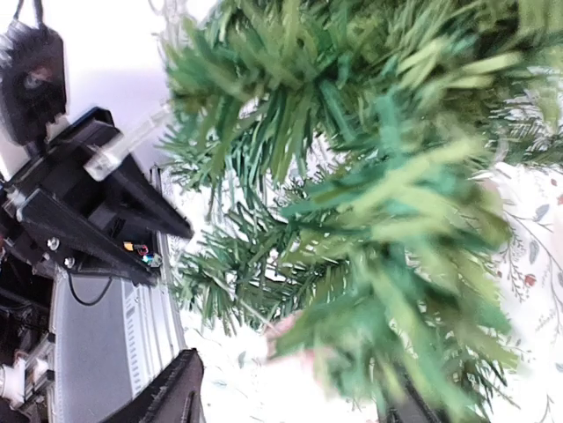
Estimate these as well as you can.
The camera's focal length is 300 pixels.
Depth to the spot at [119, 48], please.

18.8 inches

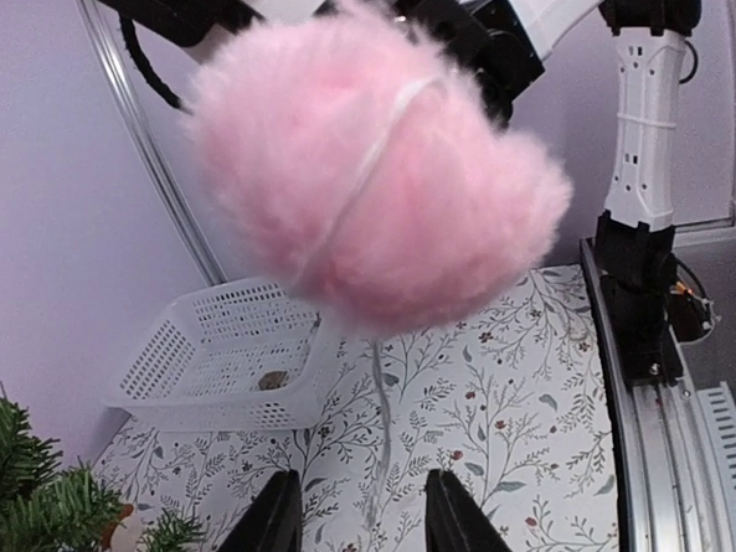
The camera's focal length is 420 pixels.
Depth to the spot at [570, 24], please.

8.9 inches

